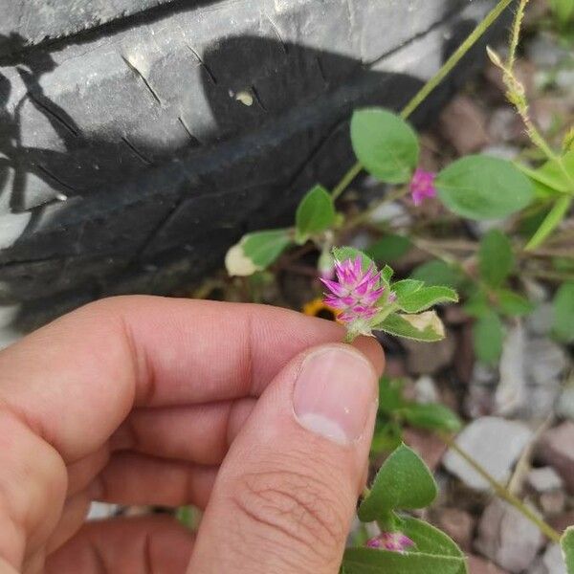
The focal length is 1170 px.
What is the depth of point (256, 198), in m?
0.34
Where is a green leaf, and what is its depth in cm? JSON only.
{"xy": [483, 187], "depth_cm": 29.8}
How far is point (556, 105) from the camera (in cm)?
40.3
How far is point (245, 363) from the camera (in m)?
0.30
